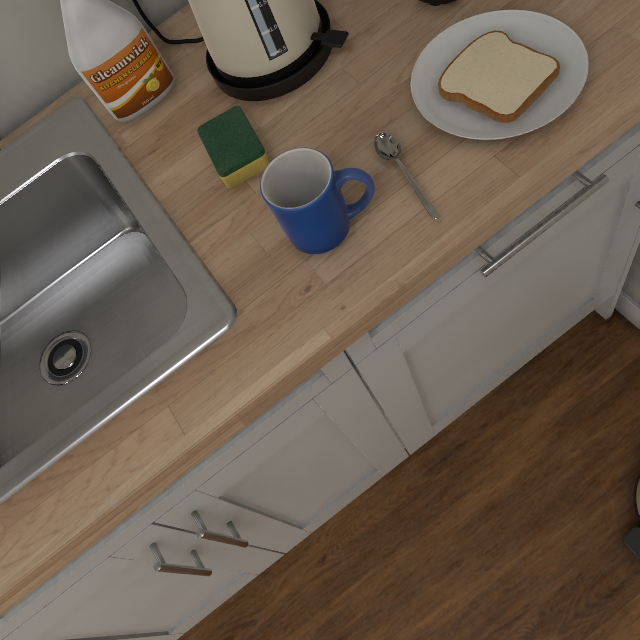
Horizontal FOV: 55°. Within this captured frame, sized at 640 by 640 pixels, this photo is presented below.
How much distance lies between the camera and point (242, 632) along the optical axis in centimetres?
141.8

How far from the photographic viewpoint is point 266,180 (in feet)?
2.126

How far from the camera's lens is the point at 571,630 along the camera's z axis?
125.3 centimetres

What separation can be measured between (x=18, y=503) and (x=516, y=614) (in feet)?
3.473

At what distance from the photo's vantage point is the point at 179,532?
2.923 feet

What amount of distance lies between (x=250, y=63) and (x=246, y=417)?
17.76 inches

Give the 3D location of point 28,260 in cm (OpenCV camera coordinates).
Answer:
(-46.2, -9.4, 96.5)

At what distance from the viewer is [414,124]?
0.740 m

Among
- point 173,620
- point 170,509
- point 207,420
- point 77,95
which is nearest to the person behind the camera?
point 207,420

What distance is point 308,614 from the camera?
1397 millimetres

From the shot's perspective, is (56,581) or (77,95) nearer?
(56,581)

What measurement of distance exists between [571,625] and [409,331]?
83.1cm

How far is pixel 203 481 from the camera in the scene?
815mm

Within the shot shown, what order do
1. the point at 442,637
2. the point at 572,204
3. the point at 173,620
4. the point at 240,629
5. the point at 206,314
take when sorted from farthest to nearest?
the point at 240,629 > the point at 442,637 > the point at 173,620 > the point at 572,204 > the point at 206,314

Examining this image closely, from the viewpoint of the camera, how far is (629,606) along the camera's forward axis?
48.96 inches

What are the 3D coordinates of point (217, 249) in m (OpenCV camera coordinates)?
(-0.124, -0.086, 0.741)

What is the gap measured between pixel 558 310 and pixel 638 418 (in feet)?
1.231

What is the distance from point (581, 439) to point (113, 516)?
1.112 m

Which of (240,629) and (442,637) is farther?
(240,629)

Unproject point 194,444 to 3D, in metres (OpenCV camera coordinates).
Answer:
(-0.132, 0.131, 0.642)

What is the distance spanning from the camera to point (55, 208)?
931 mm

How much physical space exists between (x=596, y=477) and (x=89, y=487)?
112.6 centimetres

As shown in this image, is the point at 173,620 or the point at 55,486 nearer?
the point at 55,486
